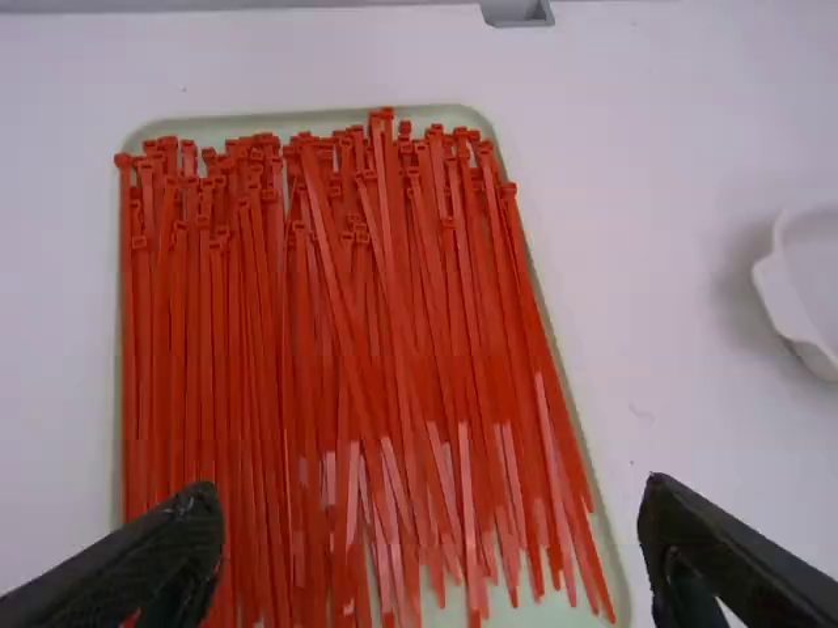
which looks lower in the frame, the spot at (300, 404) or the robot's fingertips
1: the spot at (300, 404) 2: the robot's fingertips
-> 2
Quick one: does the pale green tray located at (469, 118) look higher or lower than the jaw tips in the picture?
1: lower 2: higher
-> 2
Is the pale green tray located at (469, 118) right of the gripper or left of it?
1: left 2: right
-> 2
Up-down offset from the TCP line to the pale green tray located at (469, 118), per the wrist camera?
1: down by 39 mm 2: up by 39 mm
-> 2
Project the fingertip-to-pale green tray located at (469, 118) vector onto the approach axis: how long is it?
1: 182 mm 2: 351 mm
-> 2
